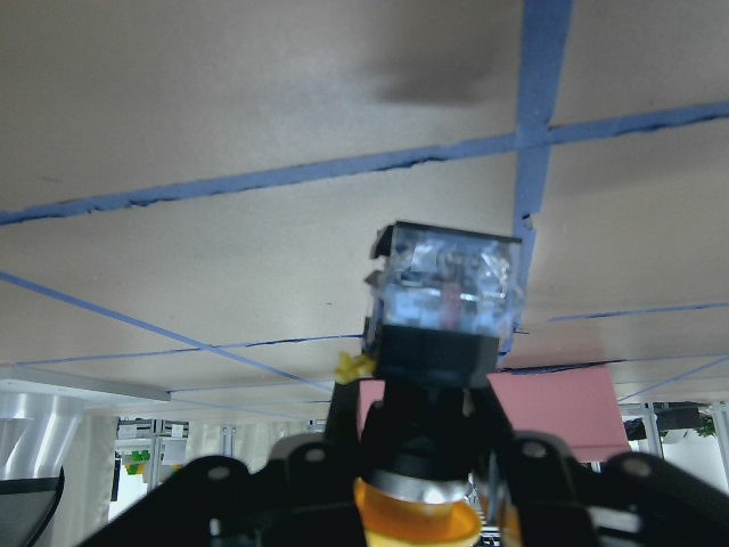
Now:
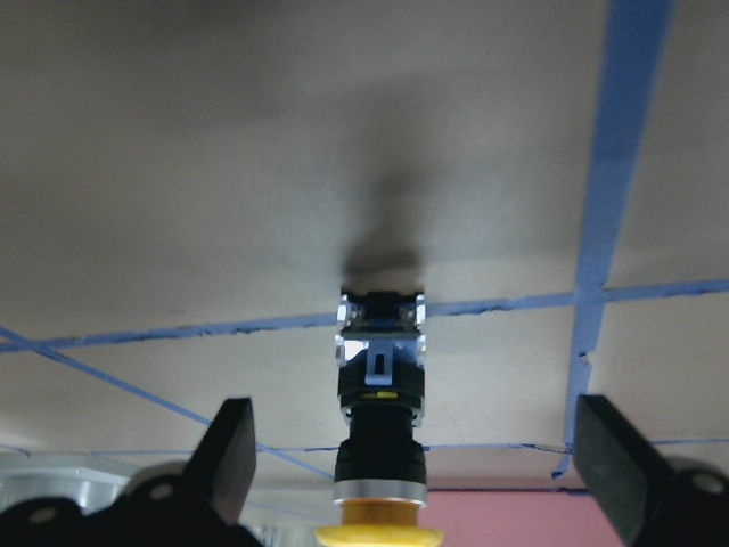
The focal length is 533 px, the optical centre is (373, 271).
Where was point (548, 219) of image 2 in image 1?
[483, 21]
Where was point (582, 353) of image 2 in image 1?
[526, 215]
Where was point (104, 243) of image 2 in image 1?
out of view
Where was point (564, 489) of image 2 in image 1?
[508, 369]
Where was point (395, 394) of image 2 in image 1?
moved
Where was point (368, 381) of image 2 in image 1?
moved
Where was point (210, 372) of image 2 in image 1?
[118, 260]
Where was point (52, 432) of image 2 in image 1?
out of view
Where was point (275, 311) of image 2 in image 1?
[171, 175]
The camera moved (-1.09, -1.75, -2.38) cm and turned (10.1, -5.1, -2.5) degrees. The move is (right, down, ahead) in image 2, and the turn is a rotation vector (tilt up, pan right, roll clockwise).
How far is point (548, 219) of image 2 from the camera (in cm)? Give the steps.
Match in image 1: (483, 21)
Lens distortion: small
Without the rotation = (483, 21) rotated by (-10.1, 5.1, 2.5) degrees = (533, 129)
Disparity in y = 129 - 219 = -90 px
Pixels from centre = 129 - 271 = -142 px
Depth = (focal length × move down - pixels from centre × move ahead) / disparity = (533 × (-1.75) - (-142) × (-2.38)) / (-90) = (-932.75 - 337.96) / (-90) = -1270.71 / (-90) = 14.1 cm
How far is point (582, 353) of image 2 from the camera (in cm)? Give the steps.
Match in image 1: (526, 215)
Lens distortion: small
Without the rotation = (526, 215) rotated by (-10.1, 5.1, 2.5) degrees = (579, 317)
Disparity in y = 317 - 353 = -36 px
Pixels from centre = 317 - 271 = 46 px
Depth = (focal length × move down - pixels from centre × move ahead) / disparity = (533 × (-1.75) - 46 × (-2.38)) / (-36) = (-932.75 - (-109.48)) / (-36) = -823.27 / (-36) = 22.9 cm
